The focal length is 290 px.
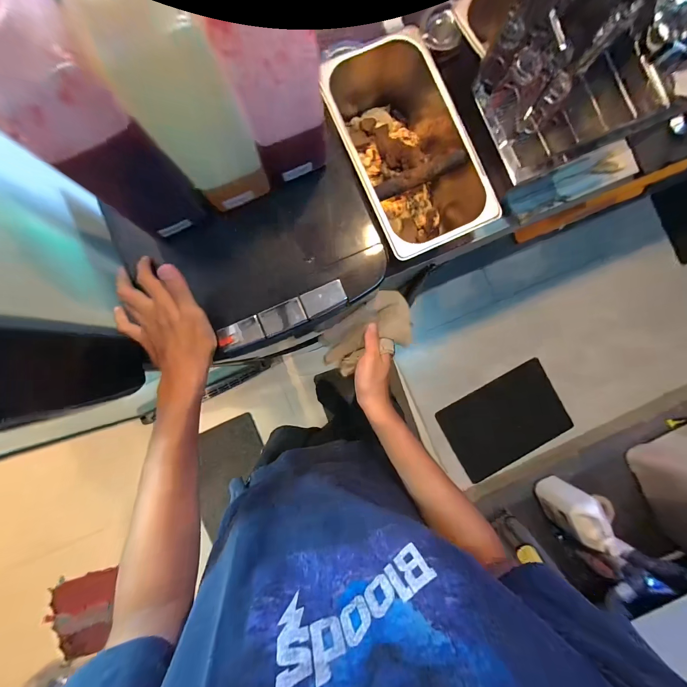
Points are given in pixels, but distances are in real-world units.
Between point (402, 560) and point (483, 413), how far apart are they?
4.904 feet

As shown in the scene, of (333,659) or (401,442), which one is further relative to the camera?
(401,442)

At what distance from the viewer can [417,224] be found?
54.8 centimetres

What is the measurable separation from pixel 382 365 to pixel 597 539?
4.172ft

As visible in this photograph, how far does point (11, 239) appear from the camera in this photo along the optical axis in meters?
0.301

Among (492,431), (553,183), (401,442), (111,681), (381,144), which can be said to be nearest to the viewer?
(111,681)

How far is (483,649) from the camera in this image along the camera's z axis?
0.624 ft

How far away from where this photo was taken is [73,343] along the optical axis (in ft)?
1.052

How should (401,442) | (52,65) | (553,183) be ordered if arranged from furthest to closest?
(553,183), (401,442), (52,65)

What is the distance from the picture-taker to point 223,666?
0.184 m

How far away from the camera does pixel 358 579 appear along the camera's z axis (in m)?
0.263

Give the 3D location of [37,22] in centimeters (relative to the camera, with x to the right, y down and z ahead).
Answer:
(-18.1, -19.0, 17.2)

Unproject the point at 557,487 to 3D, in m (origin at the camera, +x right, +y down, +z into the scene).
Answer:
(0.888, 0.595, 1.205)

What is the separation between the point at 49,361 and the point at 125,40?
29.1 centimetres

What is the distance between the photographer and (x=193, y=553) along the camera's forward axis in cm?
33.1

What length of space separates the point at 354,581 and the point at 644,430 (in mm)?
1783

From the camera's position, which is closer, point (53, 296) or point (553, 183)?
point (53, 296)

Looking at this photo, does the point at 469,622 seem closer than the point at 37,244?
Yes

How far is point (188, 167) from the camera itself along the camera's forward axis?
28.8cm

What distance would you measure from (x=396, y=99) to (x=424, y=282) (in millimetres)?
1259

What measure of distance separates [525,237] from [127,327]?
5.013 ft

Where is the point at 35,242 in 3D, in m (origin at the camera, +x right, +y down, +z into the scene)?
(-0.344, -0.113, 0.326)

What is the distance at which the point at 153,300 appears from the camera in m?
0.335
